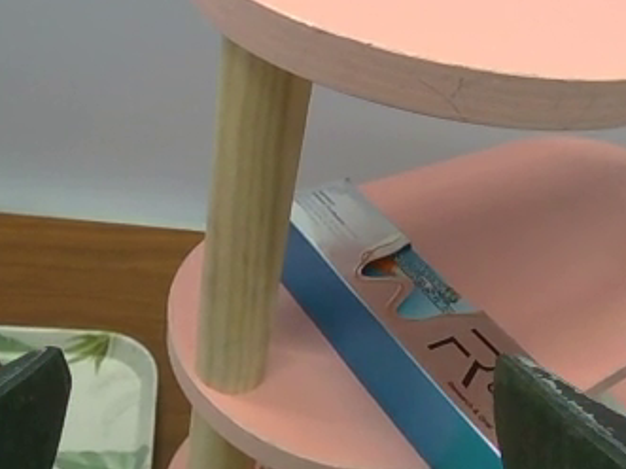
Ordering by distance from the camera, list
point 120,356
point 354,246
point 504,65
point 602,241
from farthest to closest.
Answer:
point 120,356, point 602,241, point 354,246, point 504,65

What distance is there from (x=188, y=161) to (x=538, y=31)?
52.4cm

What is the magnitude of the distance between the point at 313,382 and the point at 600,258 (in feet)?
0.669

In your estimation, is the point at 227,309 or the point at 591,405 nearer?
the point at 591,405

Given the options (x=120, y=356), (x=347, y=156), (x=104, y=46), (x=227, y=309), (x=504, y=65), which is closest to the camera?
(x=504, y=65)

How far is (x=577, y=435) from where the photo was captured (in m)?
0.102

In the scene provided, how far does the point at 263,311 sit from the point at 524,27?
0.453 ft

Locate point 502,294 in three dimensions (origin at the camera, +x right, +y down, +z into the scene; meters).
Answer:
(0.098, 0.031, 0.383)

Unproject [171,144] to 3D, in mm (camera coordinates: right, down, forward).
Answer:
(-133, -84, 694)

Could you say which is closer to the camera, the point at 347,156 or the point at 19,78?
the point at 19,78

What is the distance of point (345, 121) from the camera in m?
0.688

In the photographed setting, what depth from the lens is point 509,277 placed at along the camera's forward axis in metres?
0.394

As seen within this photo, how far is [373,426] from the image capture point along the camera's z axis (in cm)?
30.0

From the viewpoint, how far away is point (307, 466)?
286mm

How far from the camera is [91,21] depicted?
2.047 ft

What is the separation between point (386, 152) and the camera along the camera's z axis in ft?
2.328

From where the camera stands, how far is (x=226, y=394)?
303mm

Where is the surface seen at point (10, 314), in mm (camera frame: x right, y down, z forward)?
(-239, 64, 580)

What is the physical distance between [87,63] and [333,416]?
0.458 meters

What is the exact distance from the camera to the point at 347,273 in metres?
0.316

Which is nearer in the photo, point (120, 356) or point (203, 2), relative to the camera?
point (203, 2)

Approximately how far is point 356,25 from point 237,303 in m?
0.121
